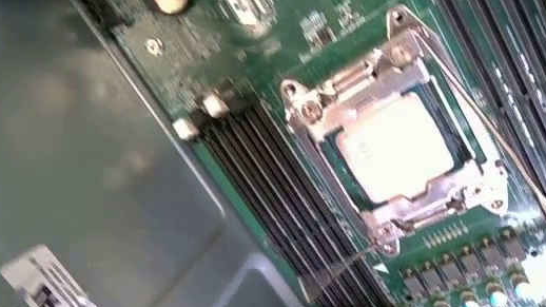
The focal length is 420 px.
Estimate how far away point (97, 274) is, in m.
0.14
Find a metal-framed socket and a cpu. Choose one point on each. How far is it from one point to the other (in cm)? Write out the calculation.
Metal-framed socket: at (390, 128), depth: about 18.3 cm
Cpu: at (395, 150), depth: about 18.7 cm
Offset across the image: about 1.0 cm
Depth offset = 18.7 - 18.3 = 0.4 cm
Distance = sqrt(offset across the image^2 + depth offset^2) = sqrt(1.0^2 + 0.4^2) = 1.1 cm
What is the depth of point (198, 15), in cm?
19.0
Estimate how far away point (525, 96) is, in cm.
16.9
